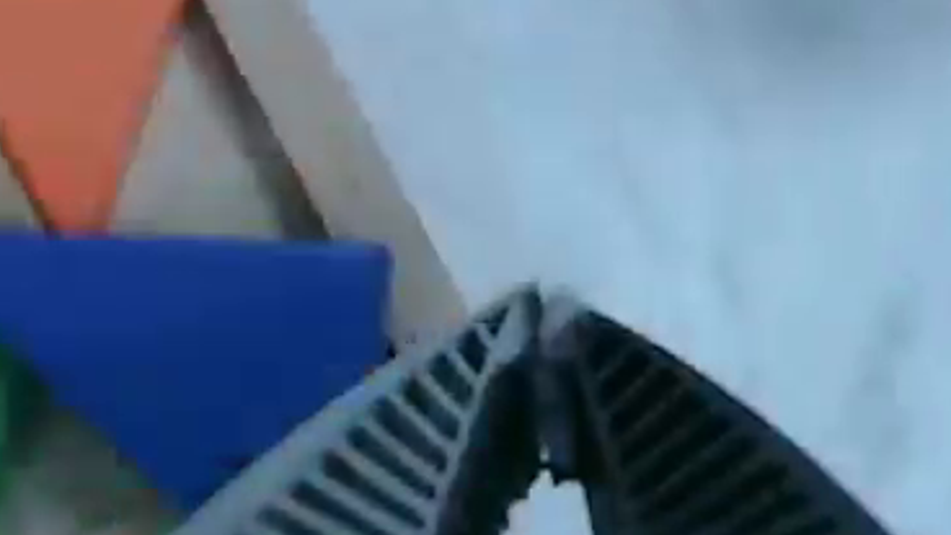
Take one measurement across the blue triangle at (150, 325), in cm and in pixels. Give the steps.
Real size ≈ 2.5 cm
Edge pixels: (145, 477), (154, 240)
Apparent size = √((154 - 145)² + (477 - 240)²) = 237 px
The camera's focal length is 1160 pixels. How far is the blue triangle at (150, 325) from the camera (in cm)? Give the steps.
Distance from the camera = focal length · real size / apparent size = 1160 · 2.5 / 237 = 12.2 cm
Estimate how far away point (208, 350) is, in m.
0.126
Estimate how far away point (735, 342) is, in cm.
15.6
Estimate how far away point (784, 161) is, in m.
0.159
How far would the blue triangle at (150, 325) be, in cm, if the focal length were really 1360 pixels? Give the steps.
Distance from the camera = focal length · real size / apparent size = 1360 · 2.5 / 237 = 14.3 cm
